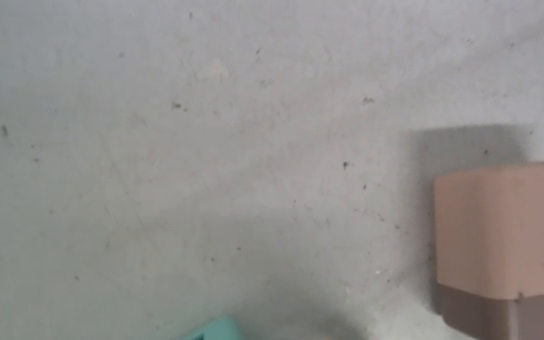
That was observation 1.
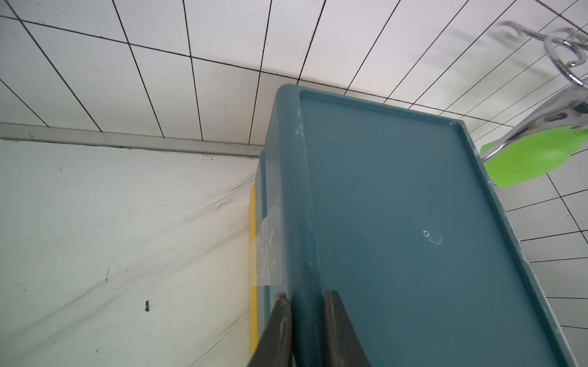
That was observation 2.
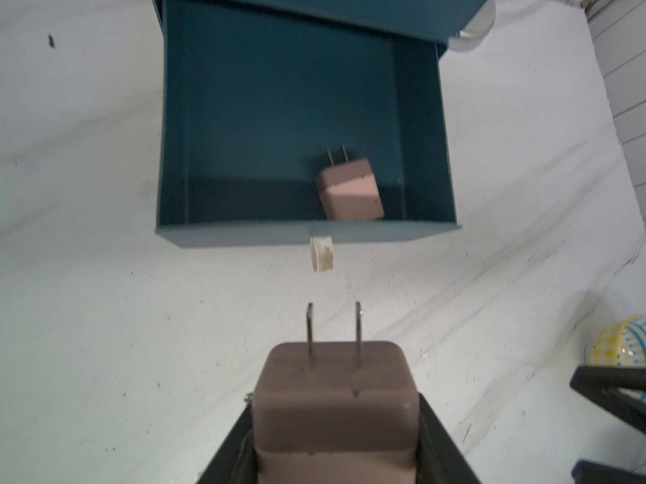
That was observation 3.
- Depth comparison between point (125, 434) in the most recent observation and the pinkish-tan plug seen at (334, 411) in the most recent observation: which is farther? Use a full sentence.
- Point (125, 434) in the most recent observation is the farther one.
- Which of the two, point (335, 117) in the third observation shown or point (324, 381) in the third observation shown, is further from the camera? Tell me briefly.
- Point (335, 117) in the third observation shown, I'd say.
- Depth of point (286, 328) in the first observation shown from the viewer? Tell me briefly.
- Looks like 9.5 cm.
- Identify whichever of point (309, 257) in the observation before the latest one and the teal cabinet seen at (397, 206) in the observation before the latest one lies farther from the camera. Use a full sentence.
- The teal cabinet seen at (397, 206) in the observation before the latest one is more distant.
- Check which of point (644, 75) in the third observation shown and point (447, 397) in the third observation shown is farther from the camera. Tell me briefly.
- Probably point (644, 75) in the third observation shown.
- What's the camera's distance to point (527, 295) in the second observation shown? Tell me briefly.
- It's about 14.0 cm away.
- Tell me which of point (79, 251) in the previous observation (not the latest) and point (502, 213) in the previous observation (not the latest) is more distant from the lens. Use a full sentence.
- I'd go with point (79, 251) in the previous observation (not the latest).
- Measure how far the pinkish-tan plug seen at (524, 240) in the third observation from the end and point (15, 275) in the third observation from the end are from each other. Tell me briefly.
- approx 13.1 cm
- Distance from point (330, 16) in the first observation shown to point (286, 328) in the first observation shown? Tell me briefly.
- Estimated: 8.4 cm.
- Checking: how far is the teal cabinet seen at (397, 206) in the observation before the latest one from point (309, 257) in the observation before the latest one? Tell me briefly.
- 7.6 cm
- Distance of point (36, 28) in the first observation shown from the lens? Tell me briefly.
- Its depth is about 8.6 cm.
